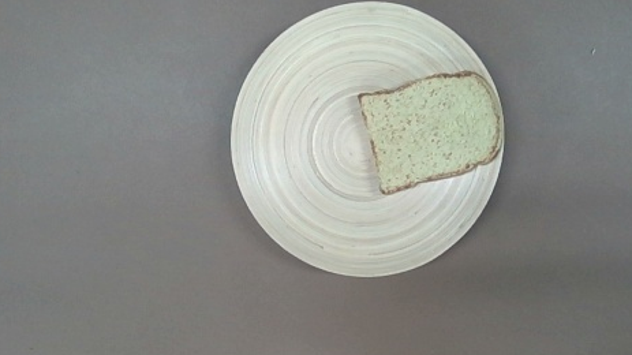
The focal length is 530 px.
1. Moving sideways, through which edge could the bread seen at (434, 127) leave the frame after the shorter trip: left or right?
right
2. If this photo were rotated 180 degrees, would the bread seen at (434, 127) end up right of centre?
no
